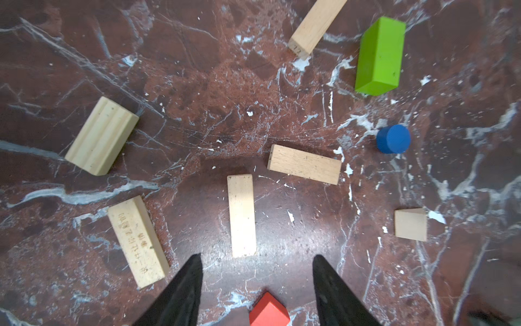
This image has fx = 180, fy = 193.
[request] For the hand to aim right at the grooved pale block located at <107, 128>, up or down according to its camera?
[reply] The answer is up.
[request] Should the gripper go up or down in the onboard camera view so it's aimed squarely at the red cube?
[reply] The gripper should go down.
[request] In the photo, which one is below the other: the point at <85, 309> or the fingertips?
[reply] The point at <85, 309> appears below the fingertips in the photo.
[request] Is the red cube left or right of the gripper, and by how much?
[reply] From here, 1.1 centimetres right.
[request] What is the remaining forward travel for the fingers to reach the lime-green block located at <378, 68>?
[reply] 13.9 centimetres or so.
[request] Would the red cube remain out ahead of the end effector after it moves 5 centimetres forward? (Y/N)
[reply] N
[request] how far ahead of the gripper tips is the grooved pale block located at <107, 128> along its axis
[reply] Approximately 9.7 centimetres.
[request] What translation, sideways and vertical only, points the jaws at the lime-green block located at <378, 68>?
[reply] Correction is 12.2 centimetres right and 8.4 centimetres up.
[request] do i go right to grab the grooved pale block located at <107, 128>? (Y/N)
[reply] N
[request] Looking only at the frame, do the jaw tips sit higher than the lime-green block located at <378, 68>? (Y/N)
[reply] N.
